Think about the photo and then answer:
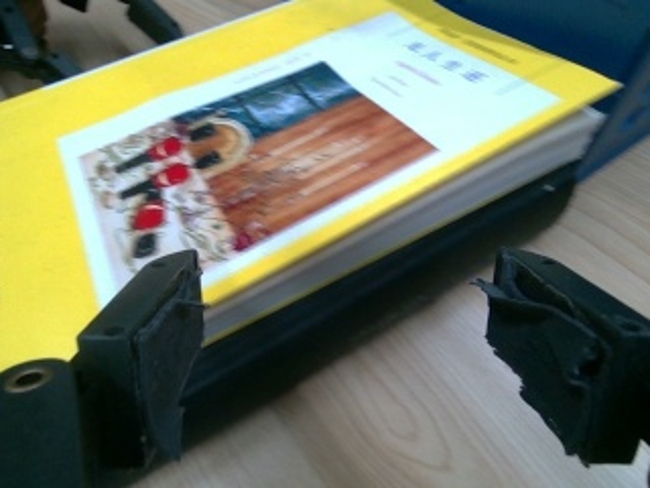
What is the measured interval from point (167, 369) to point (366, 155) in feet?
0.352

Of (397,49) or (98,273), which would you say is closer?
(98,273)

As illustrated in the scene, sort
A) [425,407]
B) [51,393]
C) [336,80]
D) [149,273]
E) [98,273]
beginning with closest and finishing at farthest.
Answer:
[51,393] < [149,273] < [98,273] < [425,407] < [336,80]

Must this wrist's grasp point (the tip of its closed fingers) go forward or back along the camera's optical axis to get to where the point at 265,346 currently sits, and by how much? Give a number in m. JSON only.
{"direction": "forward", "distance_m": 0.028}

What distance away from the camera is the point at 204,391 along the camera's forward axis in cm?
13.5

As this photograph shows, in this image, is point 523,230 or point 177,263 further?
point 523,230

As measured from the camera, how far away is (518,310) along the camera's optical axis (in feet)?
0.269

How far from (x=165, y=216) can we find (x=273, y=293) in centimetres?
4.7

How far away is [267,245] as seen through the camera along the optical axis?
0.457 feet

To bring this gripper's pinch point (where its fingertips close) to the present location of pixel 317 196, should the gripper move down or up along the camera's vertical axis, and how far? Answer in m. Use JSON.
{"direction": "up", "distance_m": 0.022}

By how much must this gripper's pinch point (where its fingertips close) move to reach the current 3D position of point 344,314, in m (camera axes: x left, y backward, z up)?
(-0.002, -0.037, -0.017)

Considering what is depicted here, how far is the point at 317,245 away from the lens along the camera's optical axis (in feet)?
0.451

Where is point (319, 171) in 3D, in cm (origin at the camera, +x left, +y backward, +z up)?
(0.2, -15.4, 2.5)

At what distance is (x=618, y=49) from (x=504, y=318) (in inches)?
5.23

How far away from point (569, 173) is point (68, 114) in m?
0.207

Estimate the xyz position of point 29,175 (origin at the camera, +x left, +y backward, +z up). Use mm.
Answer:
(113, -164, 26)

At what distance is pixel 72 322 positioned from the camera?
116mm

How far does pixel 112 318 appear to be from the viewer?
0.065m

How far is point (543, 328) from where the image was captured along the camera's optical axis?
76 mm

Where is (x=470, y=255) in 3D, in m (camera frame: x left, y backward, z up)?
(-0.055, -0.170, -0.004)

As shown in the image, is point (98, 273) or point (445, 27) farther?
point (445, 27)

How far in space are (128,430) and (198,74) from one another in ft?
0.554

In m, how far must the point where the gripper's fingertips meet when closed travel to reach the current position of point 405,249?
0.049

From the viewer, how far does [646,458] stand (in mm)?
145

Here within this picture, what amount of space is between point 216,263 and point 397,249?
62mm

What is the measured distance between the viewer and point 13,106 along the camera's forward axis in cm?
18.8

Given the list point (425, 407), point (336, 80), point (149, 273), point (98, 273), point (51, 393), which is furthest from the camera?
point (336, 80)
